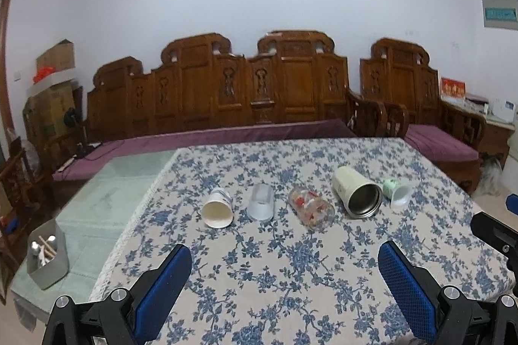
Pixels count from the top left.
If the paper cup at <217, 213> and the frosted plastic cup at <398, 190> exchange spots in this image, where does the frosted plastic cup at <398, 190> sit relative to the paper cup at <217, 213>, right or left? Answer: left
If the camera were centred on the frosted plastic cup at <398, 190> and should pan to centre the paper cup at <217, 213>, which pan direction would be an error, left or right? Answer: right
